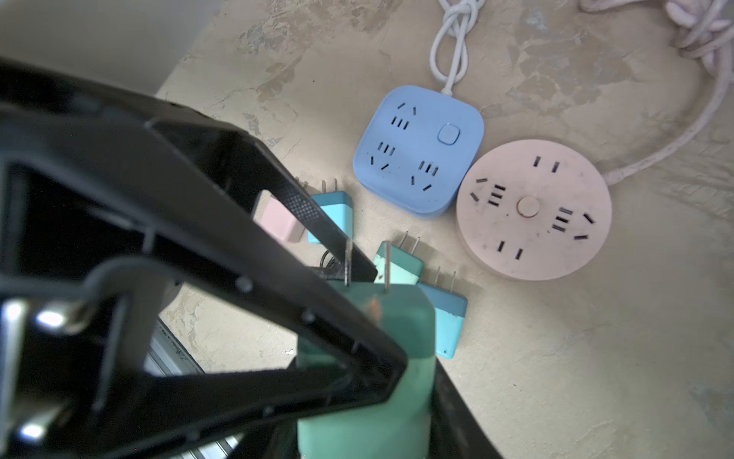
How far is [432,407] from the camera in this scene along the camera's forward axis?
0.077 meters

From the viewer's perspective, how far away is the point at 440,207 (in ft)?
0.688

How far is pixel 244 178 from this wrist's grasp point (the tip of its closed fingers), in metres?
0.083

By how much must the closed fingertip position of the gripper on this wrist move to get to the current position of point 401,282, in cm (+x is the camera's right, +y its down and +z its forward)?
(3.3, -0.7, 11.9)

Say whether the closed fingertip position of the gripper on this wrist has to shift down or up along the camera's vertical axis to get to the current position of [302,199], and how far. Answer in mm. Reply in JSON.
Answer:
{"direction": "up", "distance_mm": 61}

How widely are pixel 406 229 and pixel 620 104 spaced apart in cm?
19.6

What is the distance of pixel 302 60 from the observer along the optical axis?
31.8 centimetres

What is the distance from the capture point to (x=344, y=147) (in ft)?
0.918

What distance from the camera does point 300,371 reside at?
6.5 centimetres

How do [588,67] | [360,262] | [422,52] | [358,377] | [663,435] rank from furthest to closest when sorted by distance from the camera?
[422,52]
[588,67]
[663,435]
[360,262]
[358,377]

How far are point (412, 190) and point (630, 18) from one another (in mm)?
228

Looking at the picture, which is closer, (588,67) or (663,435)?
(663,435)

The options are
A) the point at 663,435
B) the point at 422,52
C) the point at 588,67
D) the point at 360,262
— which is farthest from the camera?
the point at 422,52

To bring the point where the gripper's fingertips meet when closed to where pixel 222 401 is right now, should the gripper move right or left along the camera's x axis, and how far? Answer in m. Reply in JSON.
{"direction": "left", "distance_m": 0.029}

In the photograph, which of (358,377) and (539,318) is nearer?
(358,377)

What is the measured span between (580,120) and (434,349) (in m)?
0.244

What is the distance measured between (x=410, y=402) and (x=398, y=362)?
0.015 m

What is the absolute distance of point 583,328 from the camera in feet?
0.632

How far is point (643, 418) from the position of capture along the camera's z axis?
17.6cm

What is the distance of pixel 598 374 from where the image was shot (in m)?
0.186

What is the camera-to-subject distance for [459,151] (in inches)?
8.34

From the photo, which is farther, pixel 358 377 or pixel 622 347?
pixel 622 347

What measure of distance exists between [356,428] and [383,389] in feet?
0.051

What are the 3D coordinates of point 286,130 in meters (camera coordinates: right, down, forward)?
(-0.091, -0.107, 0.308)

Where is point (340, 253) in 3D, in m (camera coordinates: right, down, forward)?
(-0.010, 0.011, 0.113)

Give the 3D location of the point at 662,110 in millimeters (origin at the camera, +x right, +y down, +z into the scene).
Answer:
(232, -84, 199)

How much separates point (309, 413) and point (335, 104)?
28.7 cm
